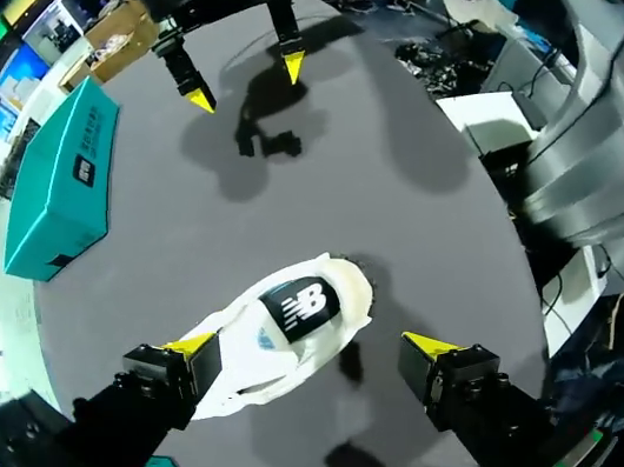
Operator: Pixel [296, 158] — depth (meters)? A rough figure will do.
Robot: Approximately 0.33 m
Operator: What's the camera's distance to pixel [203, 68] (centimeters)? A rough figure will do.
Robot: Approximately 42 cm
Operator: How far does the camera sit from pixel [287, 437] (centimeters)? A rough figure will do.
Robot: Approximately 23 cm
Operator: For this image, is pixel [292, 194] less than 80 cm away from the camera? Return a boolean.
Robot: True
